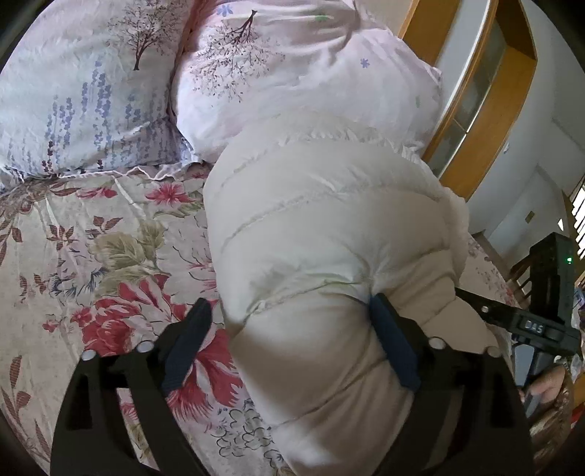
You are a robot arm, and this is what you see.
**Question:** Determine the distance from the point at [457, 174] to the point at [218, 365]. I need it in cm. Roughly is fine. Reply in plain English.
**Answer:** From the point at [457, 174] to the point at [218, 365] it is 179 centimetres.

**Question:** Depth to the point at [457, 174], please. I need it in cm. Roughly is fine. Reply in plain English.
**Answer:** The scene depth at the point at [457, 174] is 126 centimetres.

**Question:** which one closer to camera, the point at [115, 264] or the point at [143, 233]? Reply in plain English.
**Answer:** Of the point at [115, 264] and the point at [143, 233], the camera is closer to the point at [115, 264].

**Question:** How far from the camera would you say the point at [149, 101] is? I need it in cm. Roughly is fine. Reply in plain English.
**Answer:** Looking through the camera, the point at [149, 101] is about 19 centimetres away.

**Question:** Need the closer of the point at [415, 381] and the point at [218, 365] to the camera. Reply in plain English.
**Answer:** Of the point at [415, 381] and the point at [218, 365], the lower depth value goes to the point at [415, 381].

**Question:** Can you estimate how far the point at [143, 233] is from the point at [115, 264]? I need it in cm. Roughly is fine. Reply in plain English.
**Answer:** The 3D distance between the point at [115, 264] and the point at [143, 233] comes to 4 centimetres.

**Question:** The point at [342, 98] is how far from the camera? I need it in cm. Roughly is fine. Reply in plain English.
**Answer:** The point at [342, 98] has a depth from the camera of 27 centimetres.

